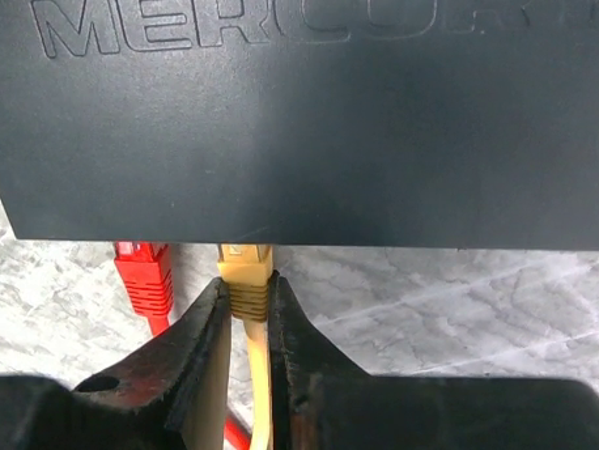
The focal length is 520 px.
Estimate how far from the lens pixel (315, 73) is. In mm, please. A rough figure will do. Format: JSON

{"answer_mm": 93}

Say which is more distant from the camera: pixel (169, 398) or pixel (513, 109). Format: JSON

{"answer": "pixel (513, 109)"}

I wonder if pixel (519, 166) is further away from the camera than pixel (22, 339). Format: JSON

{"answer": false}

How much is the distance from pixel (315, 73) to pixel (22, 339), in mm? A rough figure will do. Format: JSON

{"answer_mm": 157}

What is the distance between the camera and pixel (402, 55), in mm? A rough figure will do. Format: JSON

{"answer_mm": 89}

